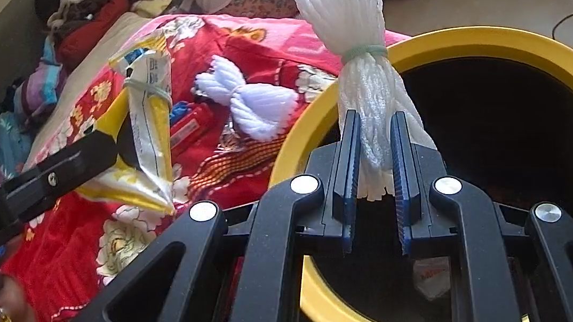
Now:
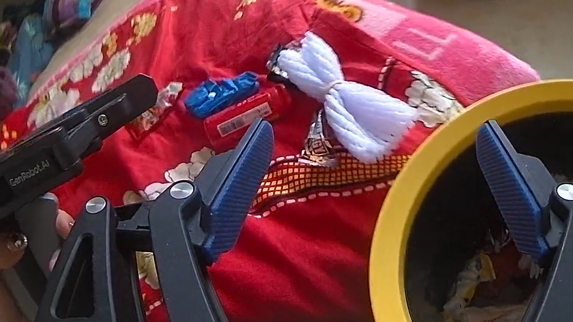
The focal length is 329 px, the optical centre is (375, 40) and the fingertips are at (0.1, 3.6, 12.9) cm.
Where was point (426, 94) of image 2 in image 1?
[311, 80]
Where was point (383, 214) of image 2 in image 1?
[273, 178]
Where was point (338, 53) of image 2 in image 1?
[242, 66]
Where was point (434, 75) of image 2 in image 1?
[318, 65]
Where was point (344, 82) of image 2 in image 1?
[244, 86]
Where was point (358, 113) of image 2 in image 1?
[254, 105]
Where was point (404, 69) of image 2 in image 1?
[292, 65]
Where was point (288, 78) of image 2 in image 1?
[207, 95]
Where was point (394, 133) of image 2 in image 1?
[279, 113]
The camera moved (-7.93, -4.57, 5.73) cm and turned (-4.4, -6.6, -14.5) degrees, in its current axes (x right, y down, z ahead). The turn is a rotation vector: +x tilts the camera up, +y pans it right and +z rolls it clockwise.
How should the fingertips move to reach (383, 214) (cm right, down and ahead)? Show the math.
In image 1: (273, 178)
Lens distortion: too large to triangulate
Estimated depth ≈ 19.4 cm
Right of the camera ≈ 0.5 cm
Down from the camera ≈ 11.4 cm
From the fingertips = (right, down, depth) - fingertips = (0.5, 11.4, 19.4) - (0.1, 3.6, 12.9) = (0.4, 7.8, 6.5) cm
Would the fingertips close on that exact spot? no
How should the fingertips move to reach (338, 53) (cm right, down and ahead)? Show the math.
In image 1: (242, 66)
Lens distortion: too large to triangulate
Estimated depth ≈ 35.8 cm
Right of the camera = (x - centre x) * depth / focal length = (338 - 375) * 35.8 / 329 = -4.0 cm
Down from the camera = (y - centre y) * depth / focal length = (53 - 40) * 35.8 / 329 = 1.4 cm
From the fingertips = (right, down, depth) - fingertips = (-4.0, 1.4, 35.8) - (0.1, 3.6, 12.9) = (-4.1, -2.2, 22.9) cm
Would the fingertips close on that exact spot? no
